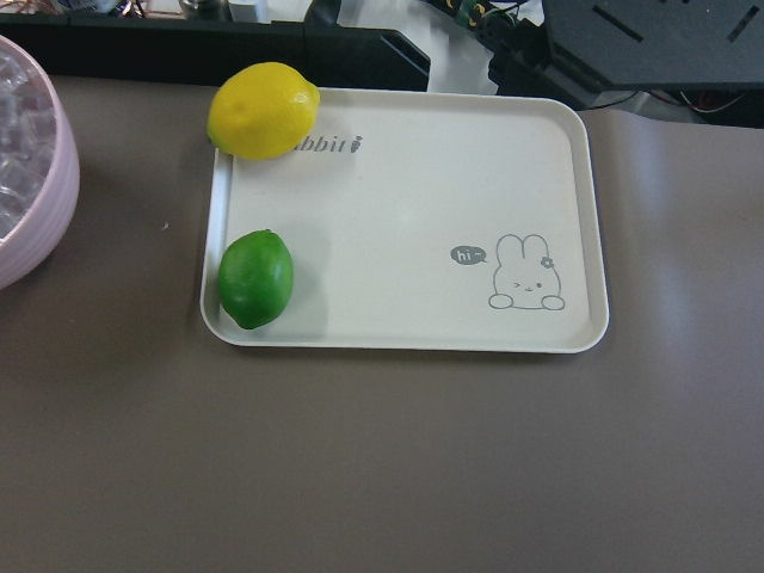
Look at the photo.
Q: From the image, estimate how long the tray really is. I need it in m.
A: 0.308
